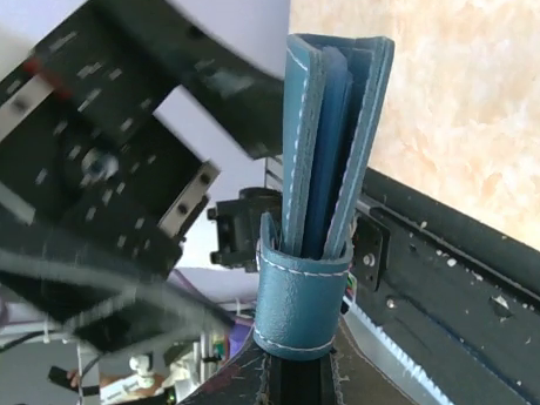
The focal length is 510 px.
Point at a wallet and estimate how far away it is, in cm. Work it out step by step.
Pixel: (338, 67)
Edges: (295, 359), (342, 38)
Span in pixels = √((342 - 295)² + (359 - 38)²) = 324 px
Real span ≈ 6.3 cm
Depth = focal length × real span / span in pixels = 510 × 6.3 / 324 = 9.9 cm
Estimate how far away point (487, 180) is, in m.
0.381
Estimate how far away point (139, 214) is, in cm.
22.3
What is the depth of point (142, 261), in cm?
22.1
